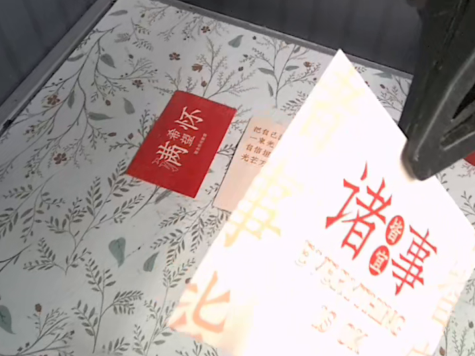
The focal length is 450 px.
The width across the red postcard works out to 92 mm.
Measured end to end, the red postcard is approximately 137 mm.
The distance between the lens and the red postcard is 589 mm.
